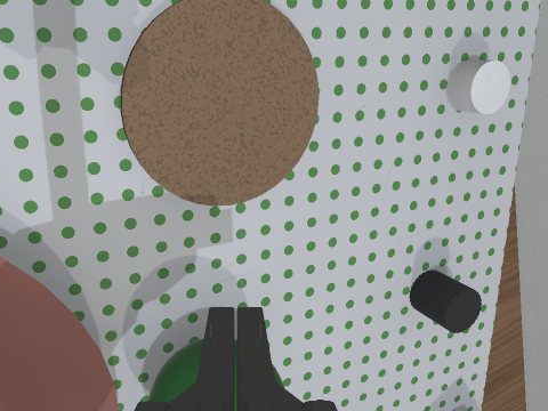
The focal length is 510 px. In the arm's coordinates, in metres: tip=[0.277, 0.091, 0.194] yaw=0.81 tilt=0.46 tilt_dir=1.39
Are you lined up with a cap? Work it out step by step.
Cap: at (445, 300)
Where the gripper would land: (158, 229)
Gap right in the picture ≈ 0.161 m
Gap up in the picture ≈ -0.057 m
Picture right, in the arm's axes = (cos(yaw), sin(yaw)) = (cos(0.81), sin(0.81)) = (0.689, 0.724)
Picture up, in the arm's axes = (-sin(yaw), cos(yaw)) = (-0.724, 0.689)
Move = gap right × picture right + gap up × picture up = 0.161 × (0.689, 0.724) + (-0.057) × (-0.724, 0.689) = (0.152, 0.077) m
Target = tip + move = (0.277, 0.091) + (0.152, 0.077) = (0.429, 0.168) m
Distance to move = √(0.152² + 0.077²) = 0.170 m
Lined up (within 0.02 m)? 0.170 ≥ 0.02, so no
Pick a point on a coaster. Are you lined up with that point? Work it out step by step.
Coaster: at (219, 99)
Where the gripper would land: (158, 229)
Gap right in the picture ≈ 0.031 m
Gap up in the picture ≈ 0.060 m
Picture right, in the arm's axes = (cos(yaw), sin(yaw)) = (cos(0.81), sin(0.81)) = (0.689, 0.724)
Picture up, in the arm's axes = (-sin(yaw), cos(yaw)) = (-0.724, 0.689)
Move = gap right × picture right + gap up × picture up = 0.031 × (0.689, 0.724) + 0.060 × (-0.724, 0.689) = (-0.022, 0.064) m
Target = tip + move = (0.277, 0.091) + (-0.022, 0.064) = (0.255, 0.155) m
Distance to move = √((-0.022)² + 0.064²) = 0.068 m
Lined up (within 0.02 m)? 0.068 ≥ 0.02, so no
